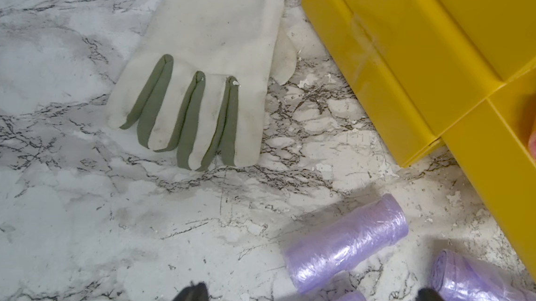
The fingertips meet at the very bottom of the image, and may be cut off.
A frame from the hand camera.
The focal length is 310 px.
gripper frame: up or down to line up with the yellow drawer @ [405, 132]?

Down

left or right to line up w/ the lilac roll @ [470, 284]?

Right

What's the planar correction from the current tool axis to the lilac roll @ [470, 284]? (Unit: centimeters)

13 cm to the right and 12 cm down

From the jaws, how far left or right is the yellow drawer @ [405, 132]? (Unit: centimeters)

8 cm to the right

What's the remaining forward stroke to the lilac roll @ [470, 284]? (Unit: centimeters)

Around 10 cm

